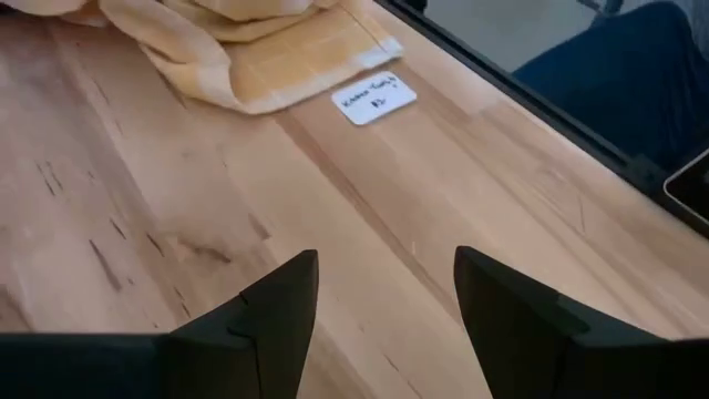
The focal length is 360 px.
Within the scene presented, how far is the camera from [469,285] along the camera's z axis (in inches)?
3.75

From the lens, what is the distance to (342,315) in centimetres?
17.0

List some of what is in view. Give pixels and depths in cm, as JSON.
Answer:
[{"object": "white paper label", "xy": [372, 96], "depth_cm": 24.9}]

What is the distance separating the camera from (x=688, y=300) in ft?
0.583

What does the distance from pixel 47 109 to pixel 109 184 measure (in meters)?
0.084

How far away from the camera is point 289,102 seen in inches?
9.60

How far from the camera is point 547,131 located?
23.6 centimetres

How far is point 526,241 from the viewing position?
193 mm

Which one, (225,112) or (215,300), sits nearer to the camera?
(215,300)

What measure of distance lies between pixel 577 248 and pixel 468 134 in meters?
0.093

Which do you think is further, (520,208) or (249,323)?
(520,208)

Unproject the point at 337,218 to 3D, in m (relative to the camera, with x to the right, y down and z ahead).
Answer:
(-0.011, 0.009, 0.197)

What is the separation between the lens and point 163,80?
0.819ft

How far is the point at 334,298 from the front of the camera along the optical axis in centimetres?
17.4

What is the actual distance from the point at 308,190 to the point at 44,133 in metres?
0.171

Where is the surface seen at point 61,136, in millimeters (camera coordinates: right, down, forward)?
(-184, -41, 220)

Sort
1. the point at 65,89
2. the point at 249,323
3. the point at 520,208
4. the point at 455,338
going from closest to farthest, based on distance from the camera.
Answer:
the point at 249,323 < the point at 455,338 < the point at 520,208 < the point at 65,89

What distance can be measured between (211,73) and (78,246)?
12.6cm
